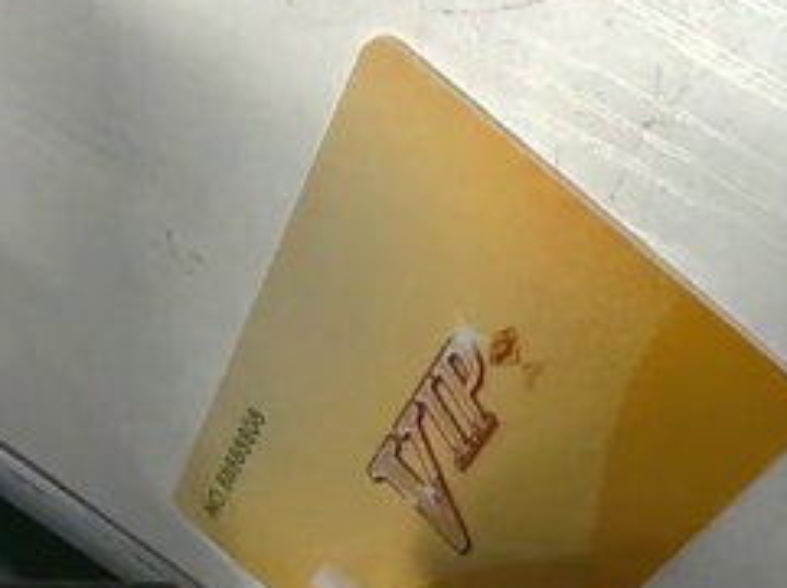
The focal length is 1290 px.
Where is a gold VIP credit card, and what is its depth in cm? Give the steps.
Location: (481, 416)
Endpoints: (276, 261), (642, 580)
Size in the image = √((642 − 276)² + (580 − 261)²) = 486 px
Actual size ≈ 5.3 cm
Depth = focal length × actual size ÷ size in the image = 1290 × 5.3 ÷ 486 = 14.1 cm
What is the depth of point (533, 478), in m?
0.139
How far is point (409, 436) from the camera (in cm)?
14.6
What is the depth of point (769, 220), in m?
0.107
